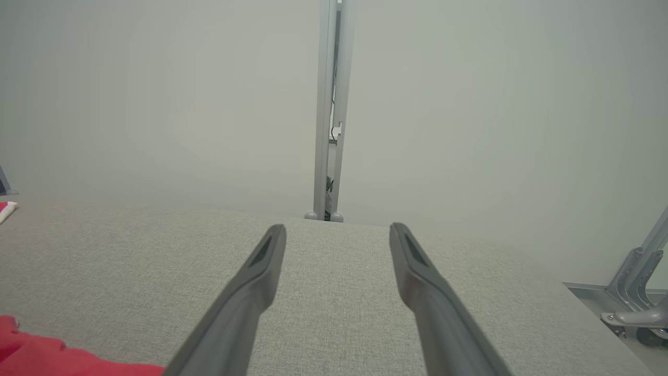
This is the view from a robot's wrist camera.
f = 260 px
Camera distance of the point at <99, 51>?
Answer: Depth: 590 mm.
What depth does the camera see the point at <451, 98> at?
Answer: Roughly 613 mm from the viewpoint.
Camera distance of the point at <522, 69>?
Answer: Around 574 mm.
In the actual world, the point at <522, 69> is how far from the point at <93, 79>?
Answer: Best guess: 1030 mm.
